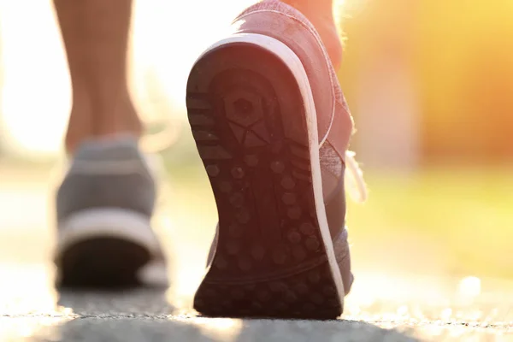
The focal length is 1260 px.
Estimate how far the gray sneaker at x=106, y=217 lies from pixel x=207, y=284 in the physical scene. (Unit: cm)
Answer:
27.7
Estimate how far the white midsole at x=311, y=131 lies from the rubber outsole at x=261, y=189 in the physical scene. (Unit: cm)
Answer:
5.5
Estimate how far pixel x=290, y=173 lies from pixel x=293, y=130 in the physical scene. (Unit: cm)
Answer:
3.1
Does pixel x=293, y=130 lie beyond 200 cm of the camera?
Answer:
nope
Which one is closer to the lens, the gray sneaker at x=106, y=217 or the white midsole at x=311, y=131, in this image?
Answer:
white midsole
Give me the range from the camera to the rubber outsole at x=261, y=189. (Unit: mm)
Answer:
893
